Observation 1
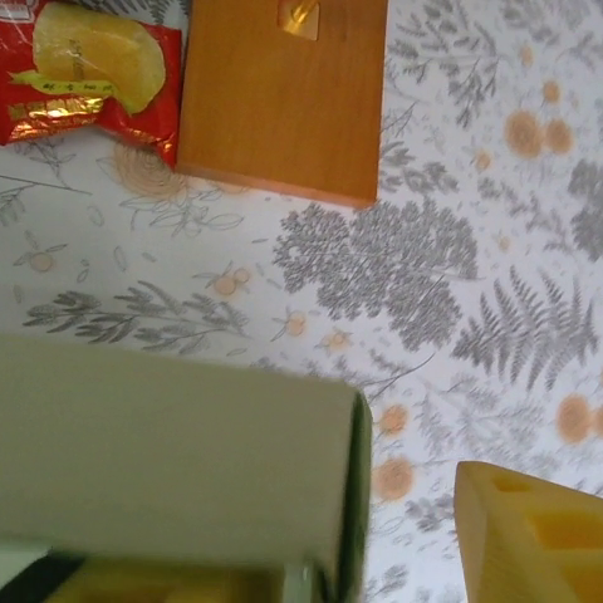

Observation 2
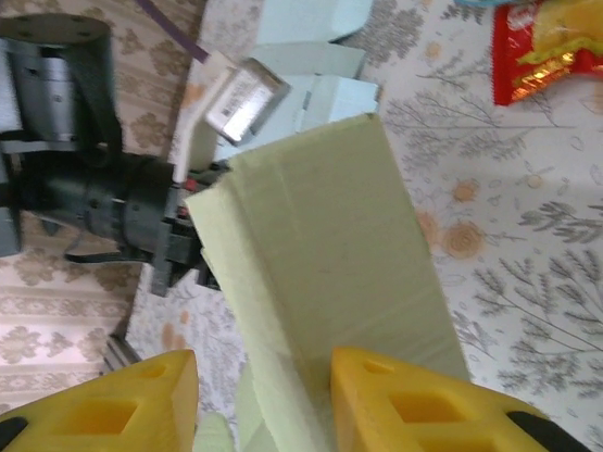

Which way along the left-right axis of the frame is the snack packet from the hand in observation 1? left
